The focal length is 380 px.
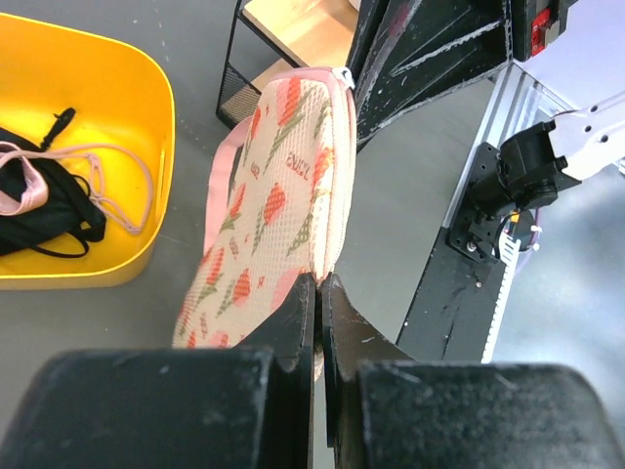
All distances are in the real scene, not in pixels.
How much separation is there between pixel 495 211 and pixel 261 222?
17.32 inches

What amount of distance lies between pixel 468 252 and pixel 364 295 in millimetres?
169

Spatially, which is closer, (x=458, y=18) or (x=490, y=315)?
(x=458, y=18)

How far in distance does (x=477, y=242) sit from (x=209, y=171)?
1.207ft

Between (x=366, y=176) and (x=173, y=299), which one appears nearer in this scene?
(x=173, y=299)

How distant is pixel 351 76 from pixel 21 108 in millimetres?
381

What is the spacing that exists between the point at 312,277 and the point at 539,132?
0.413 meters

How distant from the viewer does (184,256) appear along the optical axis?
1.329ft

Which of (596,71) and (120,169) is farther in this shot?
(596,71)

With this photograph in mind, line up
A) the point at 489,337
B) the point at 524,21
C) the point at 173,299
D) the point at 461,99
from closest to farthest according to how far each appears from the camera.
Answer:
the point at 524,21 → the point at 173,299 → the point at 489,337 → the point at 461,99

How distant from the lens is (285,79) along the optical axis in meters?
0.189

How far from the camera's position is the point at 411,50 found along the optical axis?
16.2 cm

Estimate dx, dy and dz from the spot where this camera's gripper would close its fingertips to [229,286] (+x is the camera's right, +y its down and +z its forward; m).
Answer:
(-0.048, 0.008, 0.053)

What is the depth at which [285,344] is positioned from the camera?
0.082 meters

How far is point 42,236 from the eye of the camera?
344 millimetres

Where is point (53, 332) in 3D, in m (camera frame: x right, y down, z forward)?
(-0.242, 0.089, 0.346)

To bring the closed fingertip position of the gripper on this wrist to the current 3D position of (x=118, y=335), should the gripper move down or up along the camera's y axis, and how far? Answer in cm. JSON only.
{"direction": "down", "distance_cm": 7.7}

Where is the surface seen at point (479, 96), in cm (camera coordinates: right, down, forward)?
(27.5, -23.5, 64.1)

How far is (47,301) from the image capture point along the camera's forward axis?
1.154 feet

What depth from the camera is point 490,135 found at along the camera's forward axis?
619 mm

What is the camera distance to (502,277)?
535mm

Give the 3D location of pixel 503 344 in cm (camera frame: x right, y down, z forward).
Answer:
(24.7, 14.5, 50.3)

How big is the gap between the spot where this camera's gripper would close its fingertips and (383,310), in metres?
0.333

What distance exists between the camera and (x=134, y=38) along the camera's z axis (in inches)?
18.11

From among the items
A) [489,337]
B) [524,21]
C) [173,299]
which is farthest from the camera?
[489,337]

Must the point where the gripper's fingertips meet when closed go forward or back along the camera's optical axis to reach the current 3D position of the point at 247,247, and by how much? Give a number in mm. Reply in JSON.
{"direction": "forward", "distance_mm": 41}

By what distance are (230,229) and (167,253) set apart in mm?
216
